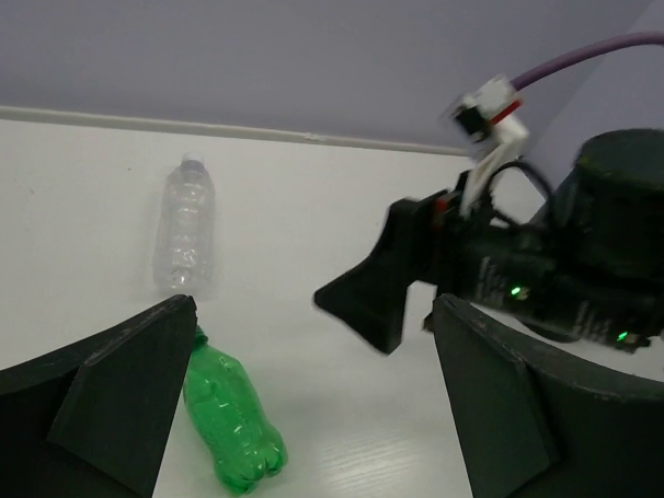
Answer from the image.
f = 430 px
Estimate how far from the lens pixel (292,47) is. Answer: 657 mm
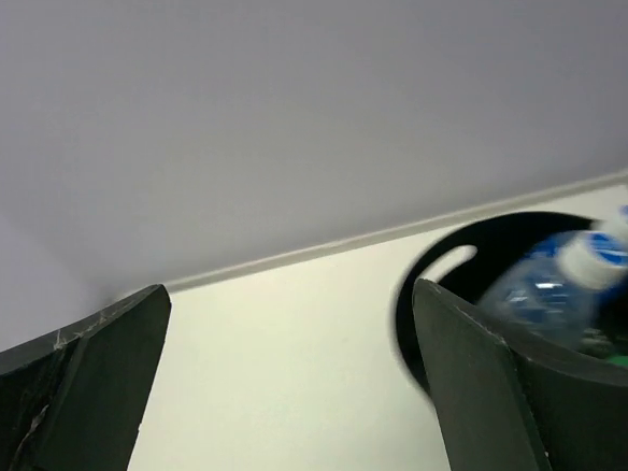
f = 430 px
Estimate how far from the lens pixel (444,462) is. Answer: 475 mm
